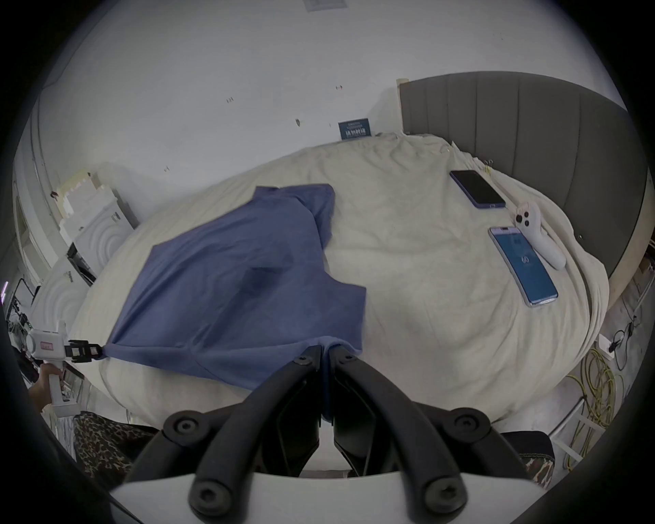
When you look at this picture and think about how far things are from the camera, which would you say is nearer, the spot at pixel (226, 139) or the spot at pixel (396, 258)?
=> spot at pixel (396, 258)
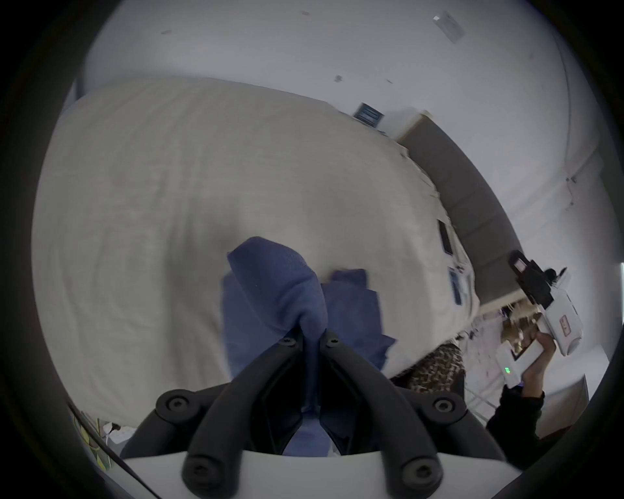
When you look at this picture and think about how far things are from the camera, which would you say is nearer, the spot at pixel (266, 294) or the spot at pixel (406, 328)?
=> spot at pixel (266, 294)
